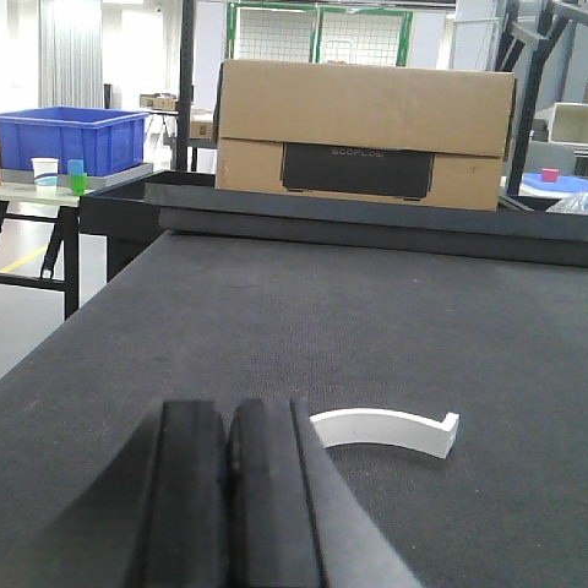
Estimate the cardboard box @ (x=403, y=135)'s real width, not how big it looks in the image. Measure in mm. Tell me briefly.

In reality, the cardboard box @ (x=403, y=135) is 218 millimeters wide.

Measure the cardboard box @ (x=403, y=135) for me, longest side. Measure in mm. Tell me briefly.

Measured along its longest side, the cardboard box @ (x=403, y=135) is about 477 millimeters.

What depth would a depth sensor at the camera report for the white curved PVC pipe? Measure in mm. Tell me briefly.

Measured from the camera, the white curved PVC pipe is 428 millimeters away.

